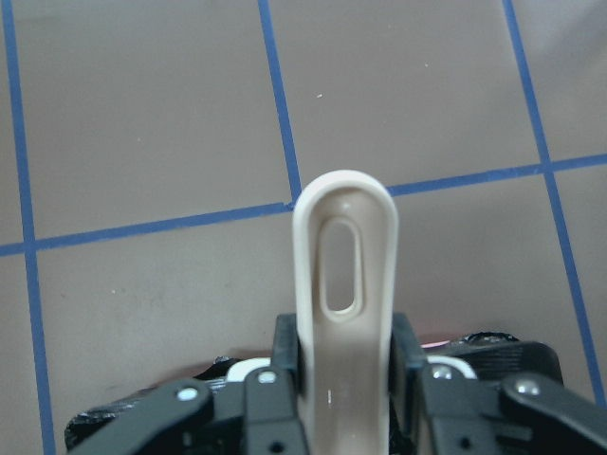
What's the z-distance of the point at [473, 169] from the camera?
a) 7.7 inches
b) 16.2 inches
b)
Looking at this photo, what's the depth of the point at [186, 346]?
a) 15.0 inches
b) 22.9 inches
a)
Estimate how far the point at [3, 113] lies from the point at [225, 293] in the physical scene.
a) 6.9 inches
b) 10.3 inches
b)
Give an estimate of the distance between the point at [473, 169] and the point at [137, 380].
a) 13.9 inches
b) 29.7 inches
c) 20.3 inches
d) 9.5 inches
a)
